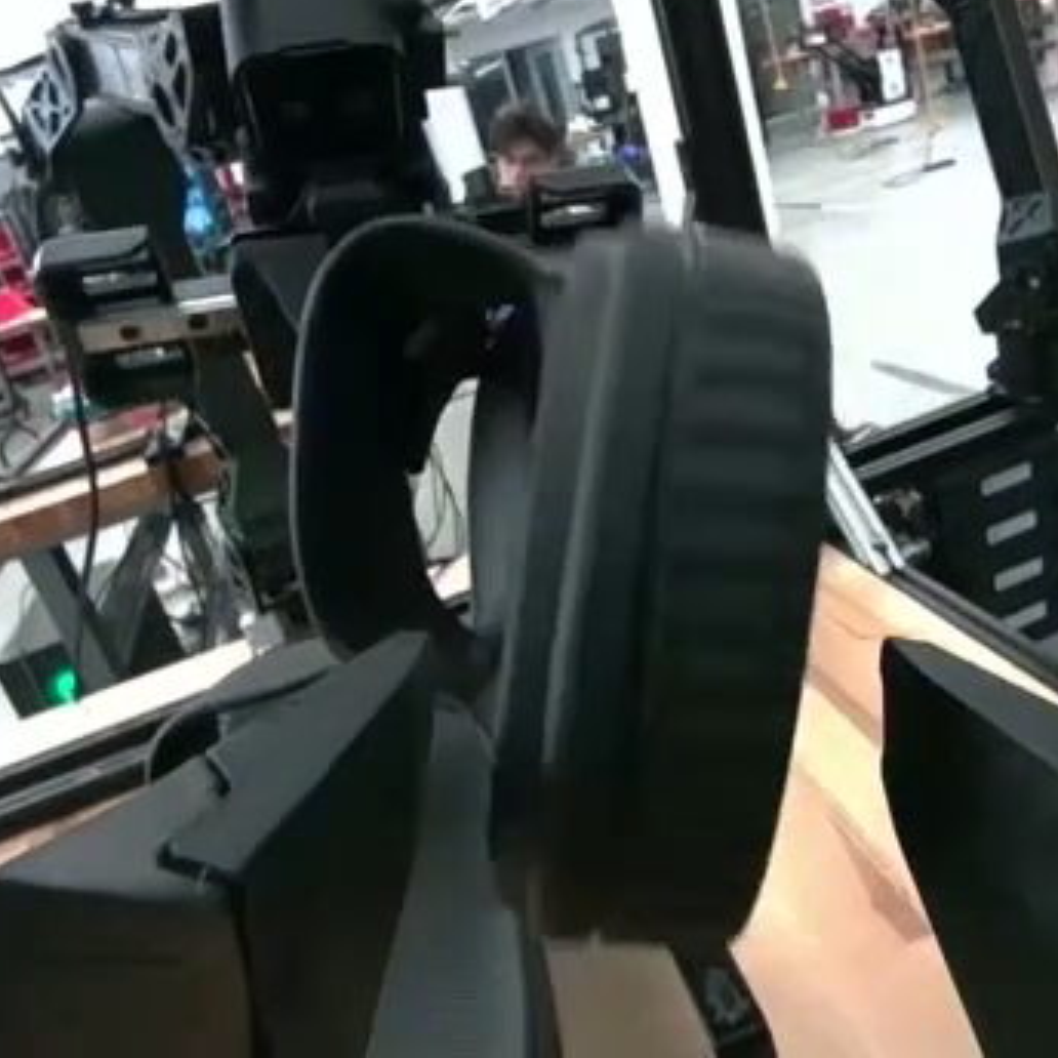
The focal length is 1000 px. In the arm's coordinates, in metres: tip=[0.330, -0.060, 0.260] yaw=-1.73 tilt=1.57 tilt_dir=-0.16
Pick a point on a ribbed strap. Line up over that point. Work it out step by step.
Ribbed strap: pixel (668, 410)
Where the gripper would land: (673, 686)
Offset right in the picture ≈ 0.007 m
Offset up in the picture ≈ -0.002 m
Picture right, in the arm's axes = (cos(yaw), sin(yaw)) = (cos(-1.73), sin(-1.73)) = (-0.159, -0.987)
Picture up, in the arm's axes = (-sin(yaw), cos(yaw)) = (0.987, -0.159)
Move = offset right * picture right + offset up * picture up = 0.007 * (-0.159, -0.987) + (-0.002) * (0.987, -0.159) = (-0.003, -0.007) m
Goal = tip + move = (0.330, -0.060) + (-0.003, -0.007) = (0.327, -0.067) m
Distance to move = sqrt((-0.003)^2 + (-0.007)^2) = 0.008 m
Lined up to begin with (within 0.02 m)? 0.008 < 0.02, so yes
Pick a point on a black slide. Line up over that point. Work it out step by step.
Black slide: pixel (653, 533)
Where the gripper would land: (673, 686)
Offset right in the picture ≈ 0.003 m
Offset up in the picture ≈ -0.005 m (measured parallel to the ground, though from here the point appears above the landing spot)
Picture right, in the arm's axes = (cos(yaw), sin(yaw)) = (cos(-1.73), sin(-1.73)) = (-0.159, -0.987)
Picture up, in the arm's axes = (-sin(yaw), cos(yaw)) = (0.987, -0.159)
Move = offset right * picture right + offset up * picture up = 0.003 * (-0.159, -0.987) + (-0.005) * (0.987, -0.159) = (-0.005, -0.002) m
Goal = tip + move = (0.330, -0.060) + (-0.005, -0.002) = (0.325, -0.062) m
Distance to move = sqrt((-0.005)^2 + (-0.002)^2) = 0.005 m
Lined up to begin with (within 0.02 m)? 0.005 < 0.02, so yes
